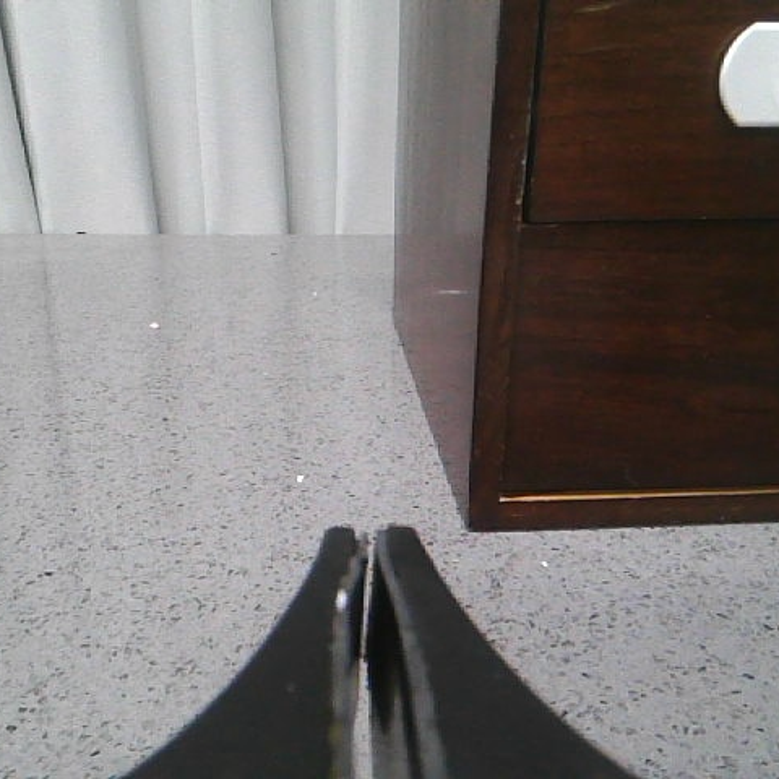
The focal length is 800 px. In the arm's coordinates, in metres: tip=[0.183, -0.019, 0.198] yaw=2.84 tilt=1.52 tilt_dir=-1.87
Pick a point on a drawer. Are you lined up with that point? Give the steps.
Drawer: at (633, 137)
Where the gripper would land if lowered straight down: below the picture
Offset right in the picture: about 0.084 m
Offset up in the picture: about 0.163 m
Picture right, in the arm's axes = (cos(yaw), sin(yaw)) = (cos(2.84), sin(2.84)) = (-0.955, 0.297)
Picture up, in the arm's axes = (-sin(yaw), cos(yaw)) = (-0.297, -0.955)
Move = offset right * picture right + offset up * picture up = 0.084 * (-0.955, 0.297) + 0.163 * (-0.297, -0.955) = (-0.129, -0.131) m
New position = tip + move = (0.183, -0.019) + (-0.129, -0.131) = (0.054, -0.150) m
Distance to move = sqrt((-0.129)^2 + (-0.131)^2) = 0.184 m
Lined up (within 0.02 m)? 0.184 >= 0.02, so no
